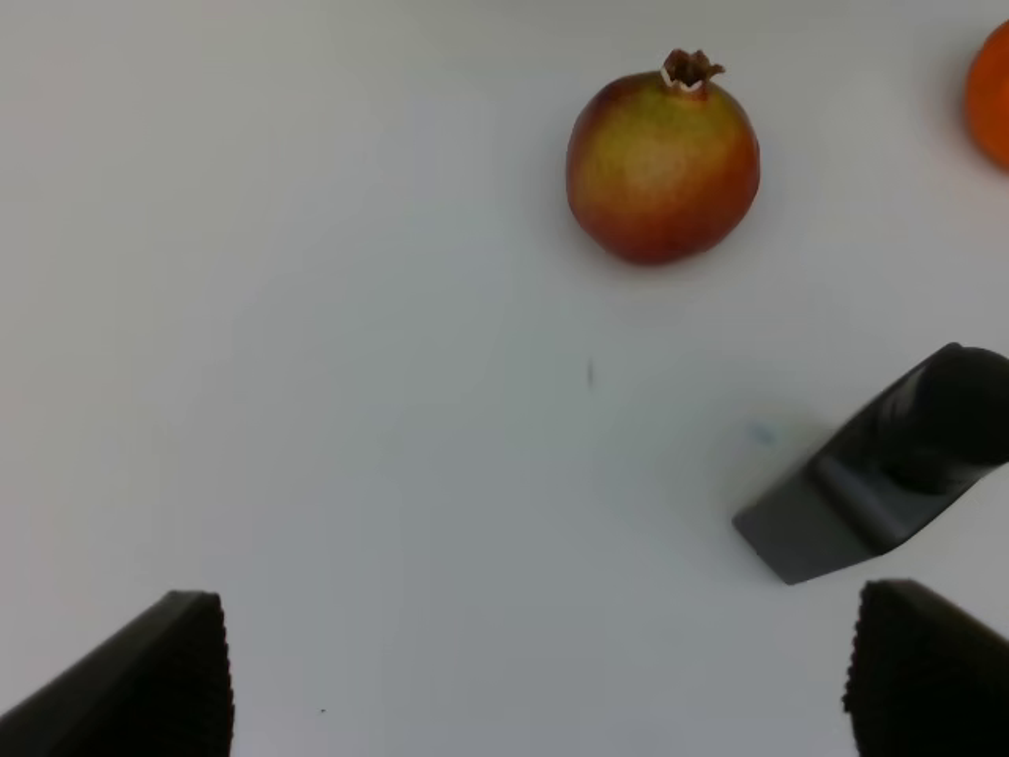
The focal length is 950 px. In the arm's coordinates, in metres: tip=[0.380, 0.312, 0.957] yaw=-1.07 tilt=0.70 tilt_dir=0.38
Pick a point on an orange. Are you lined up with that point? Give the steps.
Orange: at (986, 103)
Where the gripper would land if it went straight down: (457, 653)
Gap right in the picture ≈ 0.225 m
Gap up in the picture ≈ 0.224 m
Picture right, in the arm's axes = (cos(yaw), sin(yaw)) = (cos(-1.07), sin(-1.07)) = (0.480, -0.877)
Picture up, in the arm's axes = (-sin(yaw), cos(yaw)) = (0.877, 0.480)
Move = gap right * picture right + gap up * picture up = 0.225 * (0.480, -0.877) + 0.224 * (0.877, 0.480) = (0.304, -0.090) m
Target = tip + move = (0.380, 0.312) + (0.304, -0.090) = (0.684, 0.222) m
Length of the move = sqrt(0.304^2 + (-0.090)^2) = 0.317 m
Lined up (within 0.02 m)? 0.317 >= 0.02, so no
